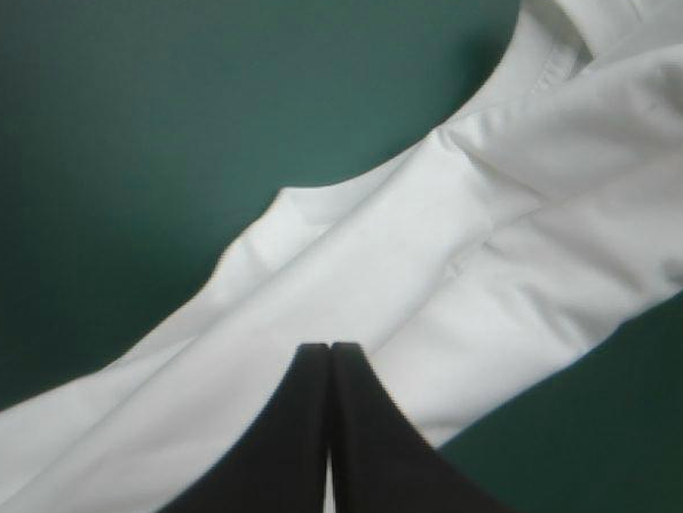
[INFO] distance camera to the shirt at 425,251: 239 mm
[INFO] pixel 518,446 z-depth: 253 mm
[INFO] pixel 554,271 depth (from camera): 251 mm
[INFO] pixel 38,294 distance to camera: 201 mm
[INFO] camera range to pixel 614,331: 263 mm
[INFO] pixel 563,504 distance from viewpoint: 258 mm
[INFO] pixel 225,265 range from camera: 213 mm
[INFO] pixel 415,58 z-depth: 232 mm
